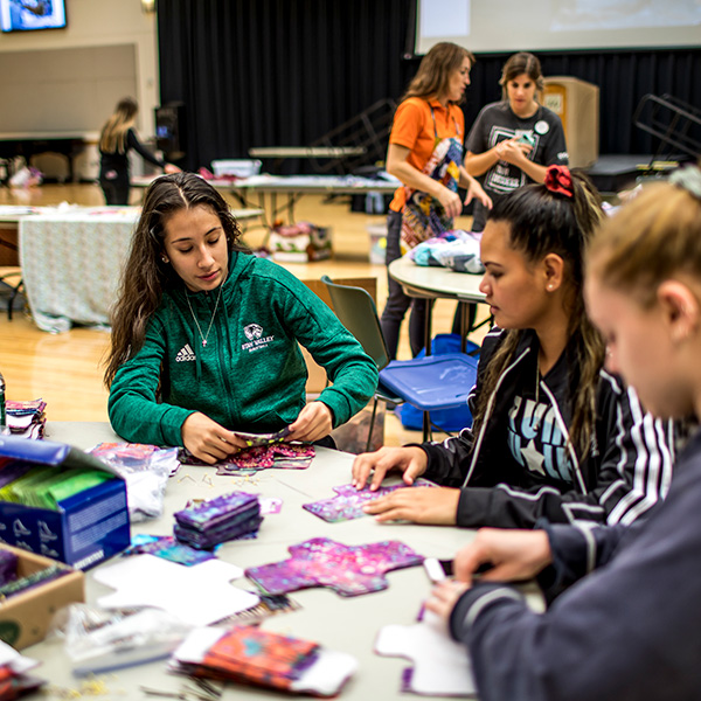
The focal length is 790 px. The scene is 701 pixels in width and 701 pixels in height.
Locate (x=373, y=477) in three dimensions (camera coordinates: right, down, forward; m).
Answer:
(0.04, 0.22, 1.37)

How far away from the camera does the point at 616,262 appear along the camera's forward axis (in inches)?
28.6

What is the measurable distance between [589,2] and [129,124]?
5935 mm

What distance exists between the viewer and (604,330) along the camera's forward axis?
76 cm

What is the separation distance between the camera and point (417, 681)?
32.7 inches

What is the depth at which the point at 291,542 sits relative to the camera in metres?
1.16

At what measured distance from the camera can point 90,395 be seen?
392 cm

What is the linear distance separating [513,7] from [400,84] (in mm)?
1924

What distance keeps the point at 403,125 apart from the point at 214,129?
938cm

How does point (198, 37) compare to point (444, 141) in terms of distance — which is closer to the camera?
point (444, 141)

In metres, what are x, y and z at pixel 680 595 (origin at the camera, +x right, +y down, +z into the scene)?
(0.25, 0.19, 0.61)

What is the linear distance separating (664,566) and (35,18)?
1540cm

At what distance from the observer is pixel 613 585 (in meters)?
0.65

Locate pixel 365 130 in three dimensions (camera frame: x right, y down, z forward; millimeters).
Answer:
(212, -3190, 11398)

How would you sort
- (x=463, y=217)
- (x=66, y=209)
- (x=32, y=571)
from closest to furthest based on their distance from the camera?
(x=32, y=571)
(x=66, y=209)
(x=463, y=217)

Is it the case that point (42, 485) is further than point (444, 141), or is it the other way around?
point (444, 141)

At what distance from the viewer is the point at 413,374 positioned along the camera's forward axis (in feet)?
9.37

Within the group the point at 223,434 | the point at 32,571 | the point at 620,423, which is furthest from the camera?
the point at 223,434

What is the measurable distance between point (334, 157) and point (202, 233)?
942cm

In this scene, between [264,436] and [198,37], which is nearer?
[264,436]

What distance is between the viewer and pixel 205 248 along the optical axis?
1.74 meters

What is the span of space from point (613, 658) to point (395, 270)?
103 inches

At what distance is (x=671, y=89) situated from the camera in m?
9.69
